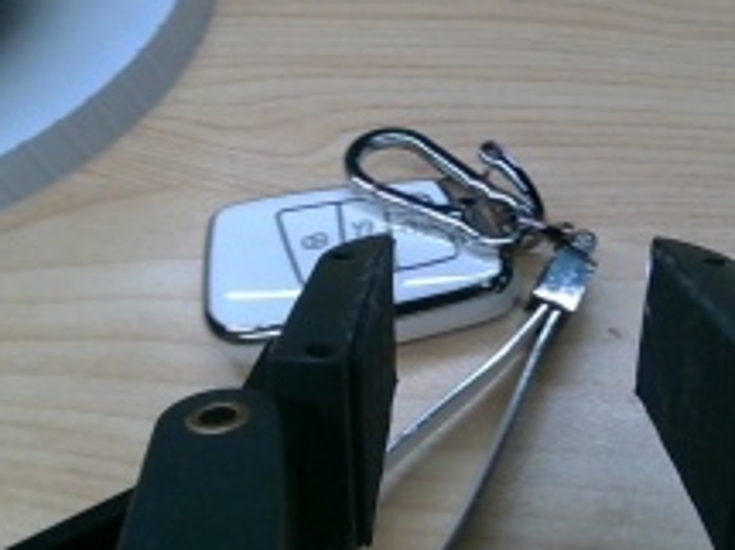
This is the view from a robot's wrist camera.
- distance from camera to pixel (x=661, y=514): 13.5 centimetres
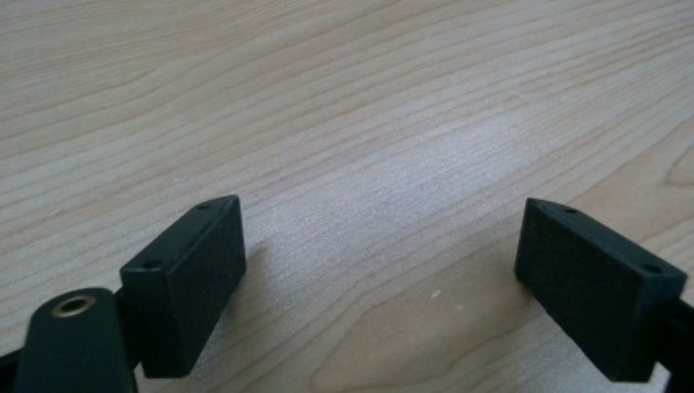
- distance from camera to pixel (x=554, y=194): 12.0 centimetres
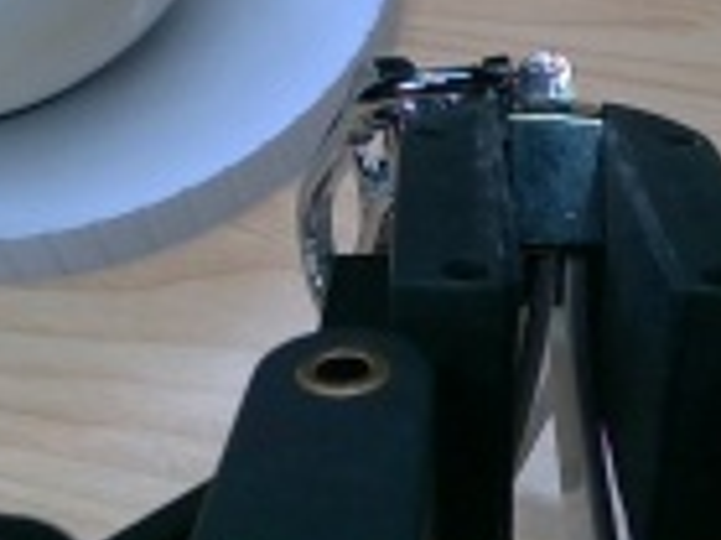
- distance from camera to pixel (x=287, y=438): 6.8 centimetres
